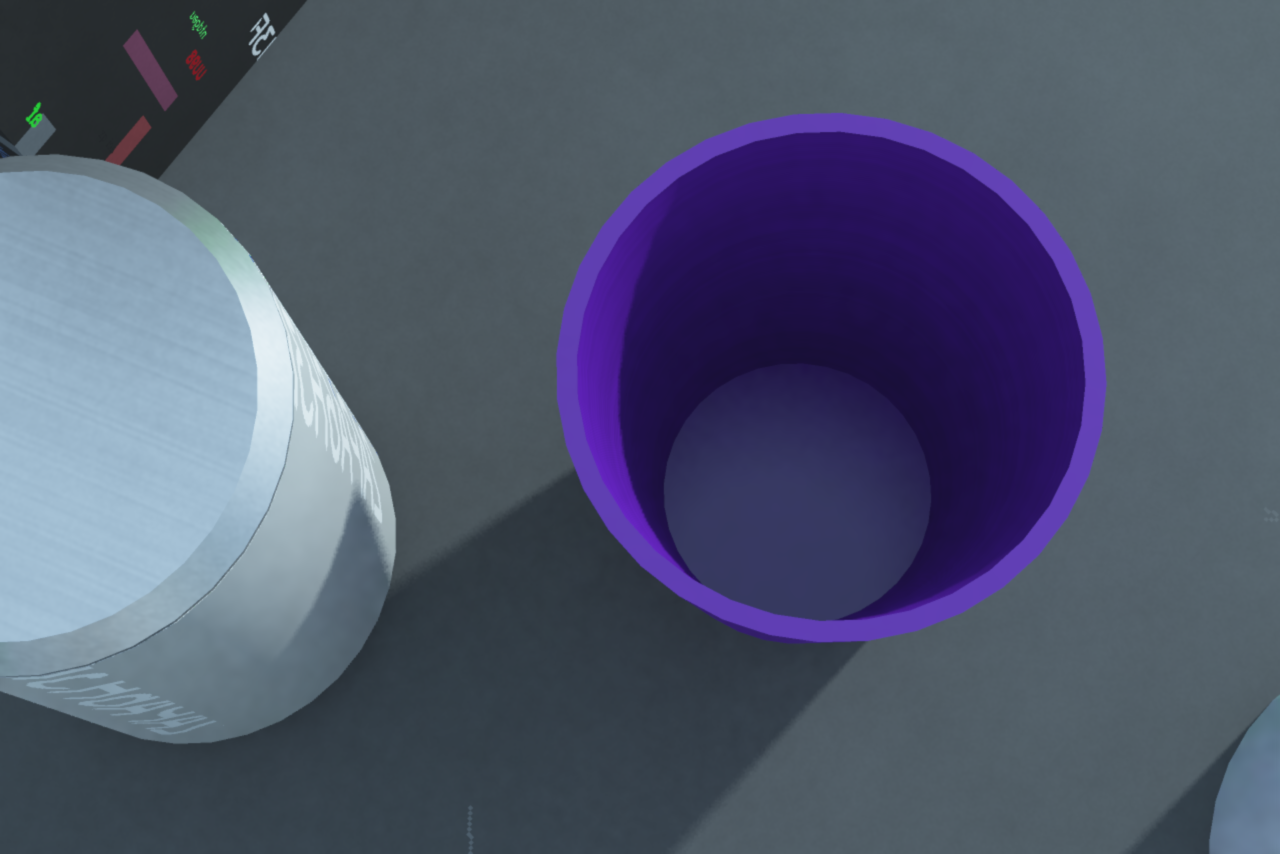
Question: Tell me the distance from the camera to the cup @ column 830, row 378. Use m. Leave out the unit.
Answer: 0.379

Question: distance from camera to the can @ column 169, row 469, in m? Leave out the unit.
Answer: 0.269

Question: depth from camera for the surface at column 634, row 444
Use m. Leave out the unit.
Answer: 0.342

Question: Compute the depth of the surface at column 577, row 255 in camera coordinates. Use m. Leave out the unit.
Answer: 0.391

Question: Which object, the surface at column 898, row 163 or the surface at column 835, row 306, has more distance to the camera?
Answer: surface at column 835, row 306

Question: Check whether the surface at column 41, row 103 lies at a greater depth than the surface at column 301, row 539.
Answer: Yes.

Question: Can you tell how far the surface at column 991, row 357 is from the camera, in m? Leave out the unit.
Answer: 0.329

